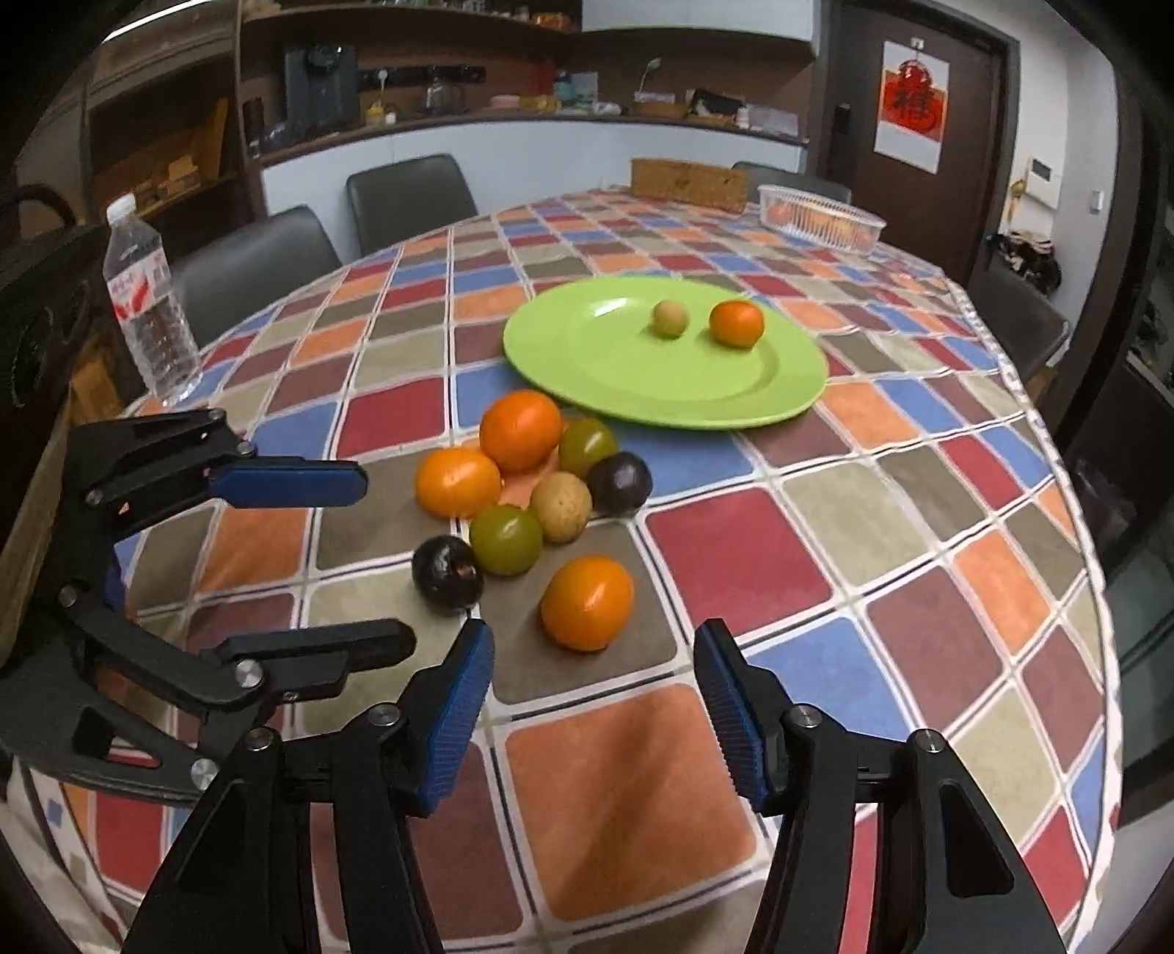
**Question:** Using depth, how far is the white basket @ (822, 213) from the lone orange @ (587, 602) in cm? Answer in a sentence.
**Answer:** The segment joining the white basket @ (822, 213) and the lone orange @ (587, 602) has a length of 81.3 centimeters.

**Question:** Which of these is closer to the viewer: the lone orange @ (587, 602) or the wooden box @ (690, 183)? Answer in a sentence.
**Answer:** Of the lone orange @ (587, 602) and the wooden box @ (690, 183), the one in front from the camera's view is the lone orange.

**Question:** how wide the lone orange @ (587, 602) is in cm? Answer in a sentence.
**Answer:** The lone orange @ (587, 602) is approximately 2.9 centimeters in width.

**Question:** Say the depth of the white basket @ (822, 213). In cm, please. Answer in a sentence.
**Answer:** The depth of the white basket @ (822, 213) is 59.6 centimeters.

